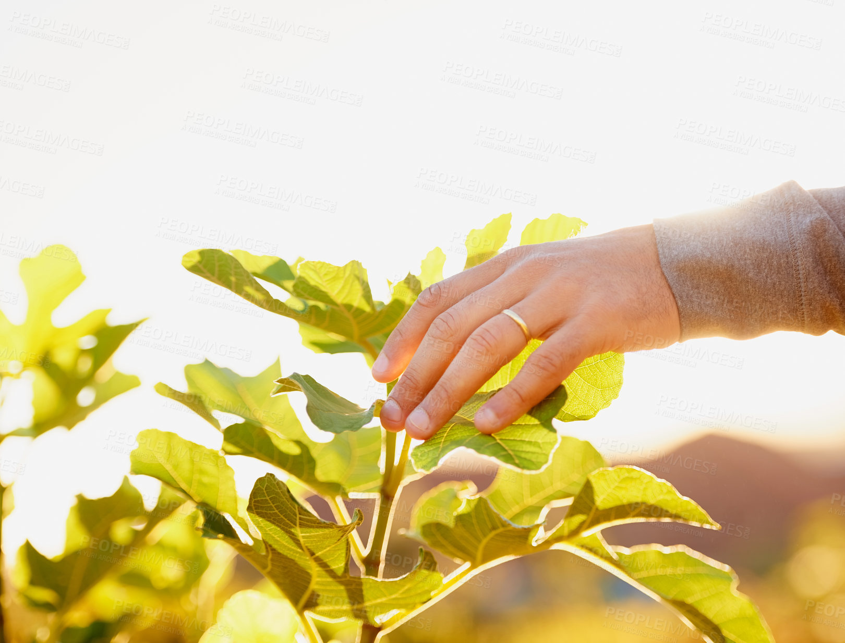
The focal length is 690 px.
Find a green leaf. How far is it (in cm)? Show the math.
Pixel: (312, 294)
Edge pixels: (182, 262), (401, 316)
Apparent size = sqrt((401 - 182)**2 + (316 - 262)**2) = 226 px
Physical size ~ 13.0 cm
Depth = focal length * physical size / apparent size = 690 * 13.0 / 226 = 39.7 cm
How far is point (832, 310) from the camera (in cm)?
46.4
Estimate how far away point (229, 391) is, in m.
0.402
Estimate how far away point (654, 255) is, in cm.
43.9
